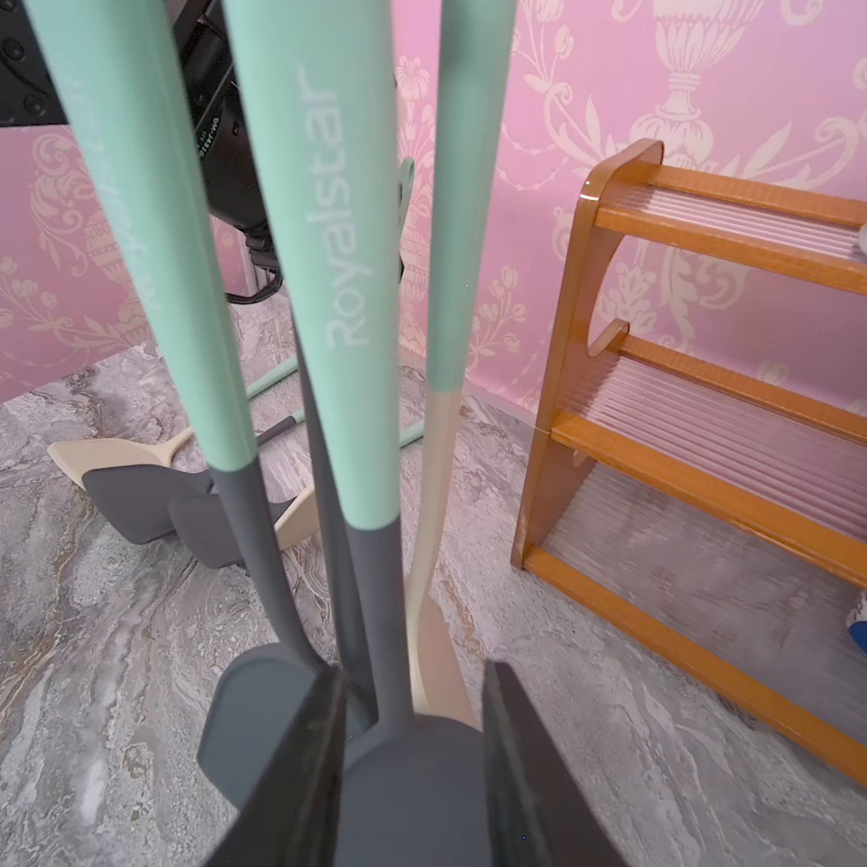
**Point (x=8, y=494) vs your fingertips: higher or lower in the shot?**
Higher.

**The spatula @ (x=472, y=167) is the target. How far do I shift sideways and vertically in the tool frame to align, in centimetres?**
1.1 cm right; 8.2 cm up.

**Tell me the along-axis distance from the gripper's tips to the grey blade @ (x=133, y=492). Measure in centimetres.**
31.1 cm.

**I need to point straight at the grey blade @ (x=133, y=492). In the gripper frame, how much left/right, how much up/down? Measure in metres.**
0.252 m left; 0.183 m down.

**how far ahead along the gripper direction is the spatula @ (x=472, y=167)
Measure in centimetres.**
4.3 cm.

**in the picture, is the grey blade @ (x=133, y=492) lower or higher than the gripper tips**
Higher.

